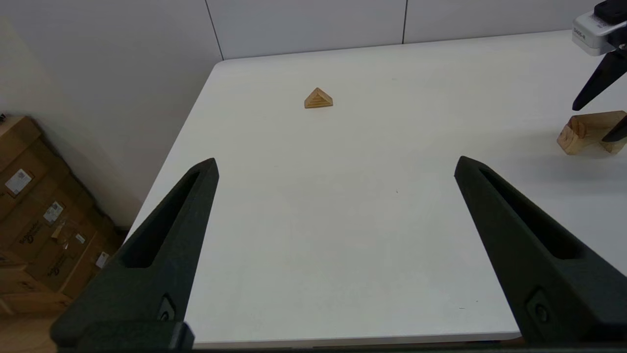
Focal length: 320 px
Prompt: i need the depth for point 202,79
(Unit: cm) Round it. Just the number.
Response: 74

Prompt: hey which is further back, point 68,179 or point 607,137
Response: point 68,179

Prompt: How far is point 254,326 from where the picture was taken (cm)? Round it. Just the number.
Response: 28

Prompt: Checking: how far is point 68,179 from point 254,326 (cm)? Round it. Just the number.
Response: 107

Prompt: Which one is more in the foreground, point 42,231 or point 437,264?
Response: point 437,264

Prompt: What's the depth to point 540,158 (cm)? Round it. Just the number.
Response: 40

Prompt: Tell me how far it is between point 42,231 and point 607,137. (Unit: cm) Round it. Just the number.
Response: 130

